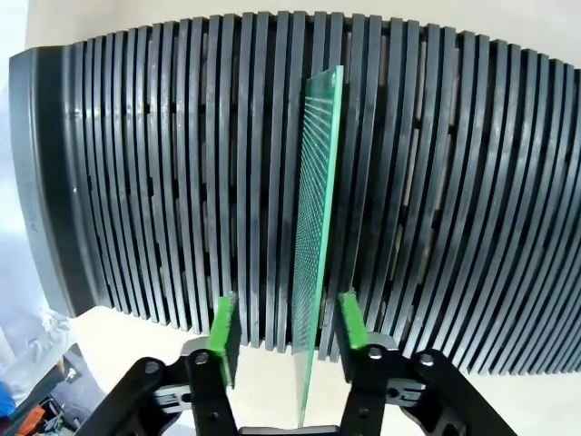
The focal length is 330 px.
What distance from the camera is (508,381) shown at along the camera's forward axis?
0.573 ft

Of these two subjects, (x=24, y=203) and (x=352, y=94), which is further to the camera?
(x=24, y=203)

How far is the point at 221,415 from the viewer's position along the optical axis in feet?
0.252

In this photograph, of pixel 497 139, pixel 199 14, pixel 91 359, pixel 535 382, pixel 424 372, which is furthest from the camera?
pixel 91 359

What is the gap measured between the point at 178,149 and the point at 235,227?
0.160ft

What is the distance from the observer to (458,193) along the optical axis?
13.6 cm

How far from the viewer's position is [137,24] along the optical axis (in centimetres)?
15.3

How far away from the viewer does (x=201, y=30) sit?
0.131m

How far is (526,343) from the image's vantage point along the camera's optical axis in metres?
0.154

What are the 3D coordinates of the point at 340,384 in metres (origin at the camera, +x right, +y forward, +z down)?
(0.037, 0.215, 0.116)

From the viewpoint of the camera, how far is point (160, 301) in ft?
0.628

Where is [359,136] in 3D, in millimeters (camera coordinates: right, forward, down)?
(30, 136, -37)

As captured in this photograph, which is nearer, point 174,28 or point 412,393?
point 412,393

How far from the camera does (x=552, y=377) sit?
16.5 centimetres

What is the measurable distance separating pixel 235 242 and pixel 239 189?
3.0 cm

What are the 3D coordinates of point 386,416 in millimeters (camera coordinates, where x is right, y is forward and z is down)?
(78, 226, 156)

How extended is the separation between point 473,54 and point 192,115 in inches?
5.13

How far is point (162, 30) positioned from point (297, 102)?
7.9cm

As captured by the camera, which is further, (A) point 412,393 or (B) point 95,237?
(B) point 95,237

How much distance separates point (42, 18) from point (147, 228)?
0.618 ft

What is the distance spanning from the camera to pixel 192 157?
15.2 cm

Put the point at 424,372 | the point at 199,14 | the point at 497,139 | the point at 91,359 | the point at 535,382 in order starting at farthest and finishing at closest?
the point at 91,359 > the point at 535,382 > the point at 199,14 > the point at 497,139 > the point at 424,372

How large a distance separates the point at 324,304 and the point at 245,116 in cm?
10.4
